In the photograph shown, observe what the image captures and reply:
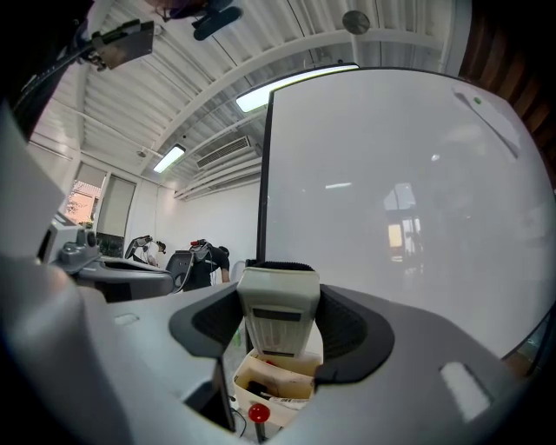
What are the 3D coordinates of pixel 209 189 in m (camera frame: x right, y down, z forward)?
(-1.681, -0.724, 2.899)

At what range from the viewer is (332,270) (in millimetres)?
196

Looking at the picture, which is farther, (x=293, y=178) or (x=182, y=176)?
(x=182, y=176)

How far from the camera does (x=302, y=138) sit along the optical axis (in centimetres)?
26.4

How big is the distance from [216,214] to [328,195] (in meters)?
2.841

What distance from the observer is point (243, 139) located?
1.703 meters

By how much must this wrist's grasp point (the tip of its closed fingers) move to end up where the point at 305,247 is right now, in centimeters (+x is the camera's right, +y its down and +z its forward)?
(5.1, -0.6, 11.5)

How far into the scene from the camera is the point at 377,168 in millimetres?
192

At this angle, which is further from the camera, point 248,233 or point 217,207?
point 217,207

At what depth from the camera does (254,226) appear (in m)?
2.210

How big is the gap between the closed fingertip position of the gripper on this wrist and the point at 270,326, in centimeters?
3.6

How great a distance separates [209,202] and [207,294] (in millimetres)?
3245

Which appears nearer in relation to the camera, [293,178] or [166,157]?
[293,178]

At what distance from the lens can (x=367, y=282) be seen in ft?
0.558

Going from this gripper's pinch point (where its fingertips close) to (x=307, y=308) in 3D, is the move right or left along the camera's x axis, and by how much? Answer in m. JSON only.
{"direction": "right", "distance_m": 0.025}

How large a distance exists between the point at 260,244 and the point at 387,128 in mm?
356

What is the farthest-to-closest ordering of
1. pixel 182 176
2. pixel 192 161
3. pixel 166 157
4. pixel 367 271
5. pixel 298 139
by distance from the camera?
pixel 182 176 > pixel 192 161 > pixel 166 157 > pixel 298 139 > pixel 367 271

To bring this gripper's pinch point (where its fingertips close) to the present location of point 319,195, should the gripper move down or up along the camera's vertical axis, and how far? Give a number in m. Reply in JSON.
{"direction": "up", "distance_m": 0.096}

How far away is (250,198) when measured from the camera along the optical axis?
2374mm

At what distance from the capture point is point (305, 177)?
24.5 centimetres

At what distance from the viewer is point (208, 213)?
2796 mm

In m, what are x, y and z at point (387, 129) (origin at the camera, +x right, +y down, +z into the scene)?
(0.218, -0.182, 0.189)

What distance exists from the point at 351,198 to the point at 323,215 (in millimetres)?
56

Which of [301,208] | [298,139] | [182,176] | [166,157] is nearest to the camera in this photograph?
[301,208]

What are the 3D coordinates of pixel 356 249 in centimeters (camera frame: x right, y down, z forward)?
(12.0, 4.5, 18.7)

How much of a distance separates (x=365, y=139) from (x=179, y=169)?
11.671ft

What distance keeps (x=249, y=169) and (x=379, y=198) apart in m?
2.190
